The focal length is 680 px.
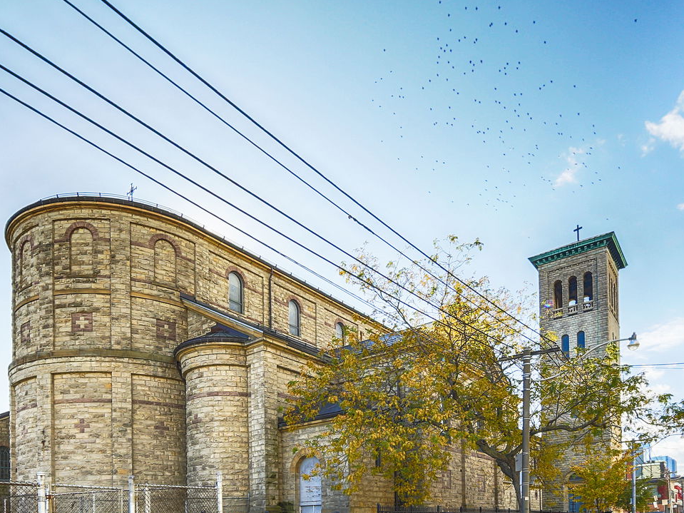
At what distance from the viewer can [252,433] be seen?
28.8m

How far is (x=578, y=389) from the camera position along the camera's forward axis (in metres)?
23.5

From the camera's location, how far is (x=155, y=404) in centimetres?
2982

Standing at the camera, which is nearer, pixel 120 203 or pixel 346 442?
pixel 346 442

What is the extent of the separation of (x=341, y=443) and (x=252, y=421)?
839 centimetres

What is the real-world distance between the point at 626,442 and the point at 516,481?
690 centimetres

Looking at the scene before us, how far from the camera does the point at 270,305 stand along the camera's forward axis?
3885cm

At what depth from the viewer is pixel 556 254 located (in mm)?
63857

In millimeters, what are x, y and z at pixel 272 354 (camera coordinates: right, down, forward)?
(-3007, 4263, 29224)

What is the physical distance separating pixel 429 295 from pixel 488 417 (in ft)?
15.0

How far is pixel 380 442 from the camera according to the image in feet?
72.0

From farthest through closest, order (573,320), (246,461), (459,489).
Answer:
(573,320) > (459,489) > (246,461)

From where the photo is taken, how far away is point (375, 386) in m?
22.9

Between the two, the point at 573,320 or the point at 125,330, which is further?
the point at 573,320

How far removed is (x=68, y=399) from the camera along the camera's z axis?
94.5 feet

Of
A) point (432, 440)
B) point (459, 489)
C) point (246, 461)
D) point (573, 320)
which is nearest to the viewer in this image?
point (432, 440)

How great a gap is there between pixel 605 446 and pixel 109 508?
78.3ft

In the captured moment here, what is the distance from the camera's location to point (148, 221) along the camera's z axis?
31911 millimetres

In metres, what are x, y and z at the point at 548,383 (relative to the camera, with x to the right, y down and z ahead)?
(7.49, 4.64, 24.25)

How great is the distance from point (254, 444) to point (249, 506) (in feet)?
8.40

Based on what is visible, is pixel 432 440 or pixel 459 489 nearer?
pixel 432 440

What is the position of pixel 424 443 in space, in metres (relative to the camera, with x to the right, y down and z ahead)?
(3.33, 7.55, 26.84)

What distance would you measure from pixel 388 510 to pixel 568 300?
131ft
